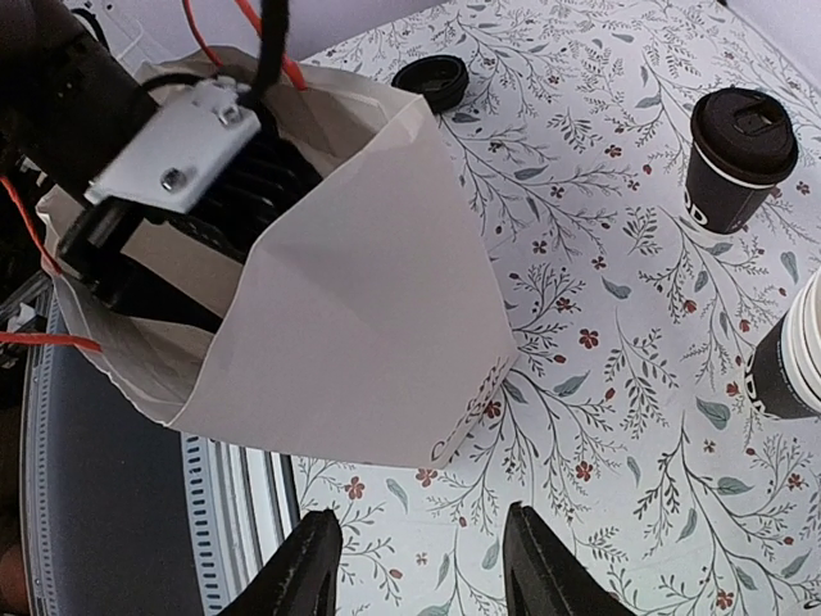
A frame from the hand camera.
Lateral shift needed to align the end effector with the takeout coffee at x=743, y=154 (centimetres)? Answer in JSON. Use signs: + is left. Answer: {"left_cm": -22.3}
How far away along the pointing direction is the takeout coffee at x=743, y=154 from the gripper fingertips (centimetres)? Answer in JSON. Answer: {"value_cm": 18.3}
